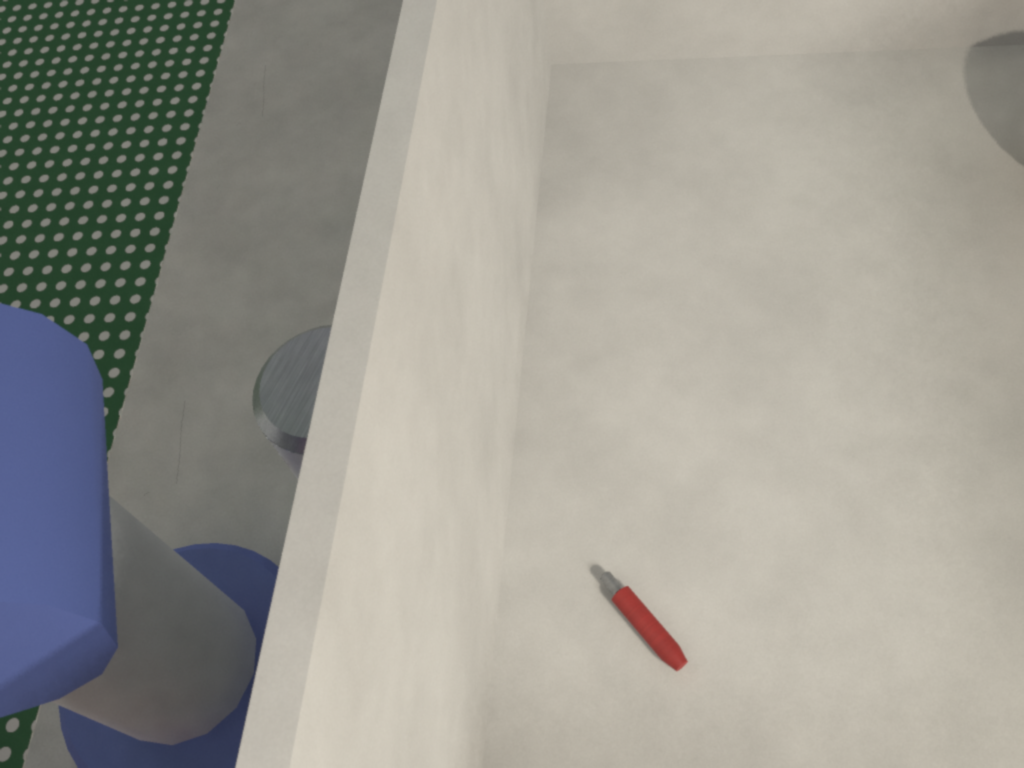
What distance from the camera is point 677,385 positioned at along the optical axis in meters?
0.469

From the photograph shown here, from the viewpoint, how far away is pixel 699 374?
47.1cm

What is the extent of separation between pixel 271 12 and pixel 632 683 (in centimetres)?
50.6

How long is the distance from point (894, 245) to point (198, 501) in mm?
371

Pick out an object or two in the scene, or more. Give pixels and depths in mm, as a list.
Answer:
- plug (645, 623): 403 mm

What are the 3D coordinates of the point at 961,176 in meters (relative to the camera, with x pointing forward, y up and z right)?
(0.511, 0.109, 0.237)

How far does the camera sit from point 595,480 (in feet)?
1.474

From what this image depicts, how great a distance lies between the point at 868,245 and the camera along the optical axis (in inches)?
19.55

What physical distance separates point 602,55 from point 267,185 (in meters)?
0.216

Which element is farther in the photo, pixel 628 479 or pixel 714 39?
pixel 714 39

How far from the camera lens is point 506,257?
0.437m

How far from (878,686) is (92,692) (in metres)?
0.292

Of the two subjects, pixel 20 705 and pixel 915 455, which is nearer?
pixel 20 705

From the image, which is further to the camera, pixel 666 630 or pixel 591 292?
pixel 591 292

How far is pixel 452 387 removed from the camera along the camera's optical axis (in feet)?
1.081

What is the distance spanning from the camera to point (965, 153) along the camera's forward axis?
0.519 metres

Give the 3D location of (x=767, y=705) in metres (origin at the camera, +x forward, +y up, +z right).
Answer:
(0.389, -0.129, 0.102)

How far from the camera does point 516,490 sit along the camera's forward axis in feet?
1.483
